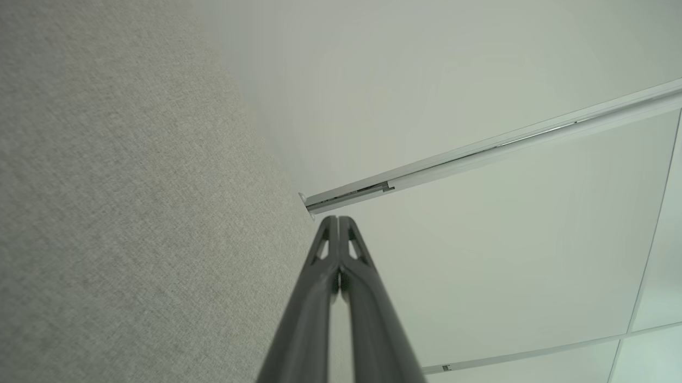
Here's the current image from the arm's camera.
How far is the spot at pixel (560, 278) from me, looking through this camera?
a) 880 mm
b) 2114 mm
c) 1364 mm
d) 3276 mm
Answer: a)
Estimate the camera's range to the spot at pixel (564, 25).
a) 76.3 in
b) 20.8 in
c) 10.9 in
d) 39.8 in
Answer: b)
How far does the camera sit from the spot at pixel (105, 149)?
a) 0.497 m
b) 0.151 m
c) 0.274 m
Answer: b)
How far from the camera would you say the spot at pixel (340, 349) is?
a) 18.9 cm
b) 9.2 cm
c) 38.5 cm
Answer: c)
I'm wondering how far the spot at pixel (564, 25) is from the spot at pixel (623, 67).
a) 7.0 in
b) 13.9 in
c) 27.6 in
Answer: a)
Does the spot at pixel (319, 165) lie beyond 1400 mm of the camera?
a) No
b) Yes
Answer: a)
